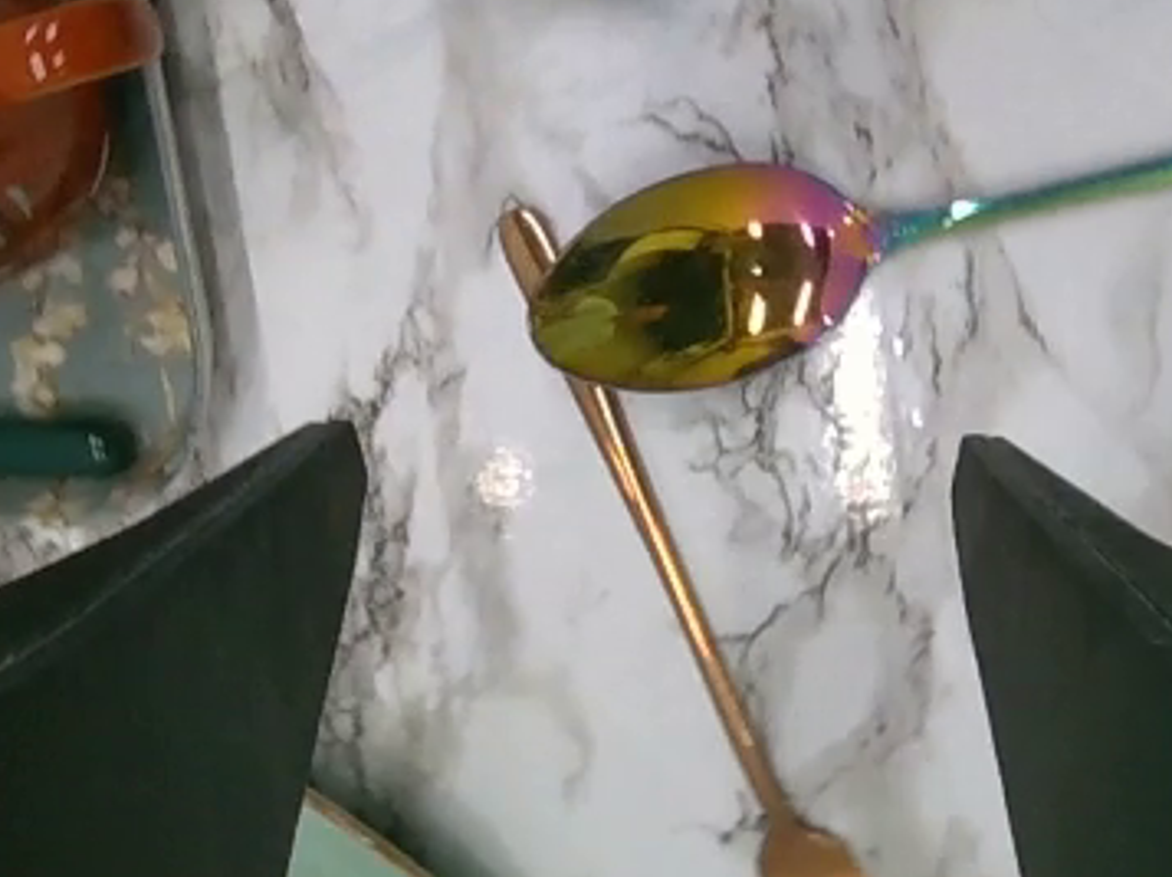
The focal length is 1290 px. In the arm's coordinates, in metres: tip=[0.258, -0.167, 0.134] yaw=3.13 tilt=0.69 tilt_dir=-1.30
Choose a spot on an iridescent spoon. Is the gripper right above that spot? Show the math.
Iridescent spoon: pixel (730, 264)
Going straight down, the gripper lands at: (777, 297)
Gap right in the image ≈ -0.008 m
Gap up in the image ≈ 0.006 m
Image right, in the arm's axes = (cos(yaw), sin(yaw)) = (cos(3.13), sin(3.13)) = (-1.000, 0.012)
Image up, in the arm's axes = (-sin(yaw), cos(yaw)) = (-0.012, -1.000)
Move = gap right · image right + gap up · image up = -0.008 · (-1.000, 0.012) + 0.006 · (-0.012, -1.000) = (0.008, -0.006) m
New position = tip + move = (0.258, -0.167) + (0.008, -0.006) = (0.266, -0.173) m
Length of the move = √(0.008² + (-0.006)²) = 0.010 m
Lined up (within 0.02 m)? 0.010 < 0.02, so yes
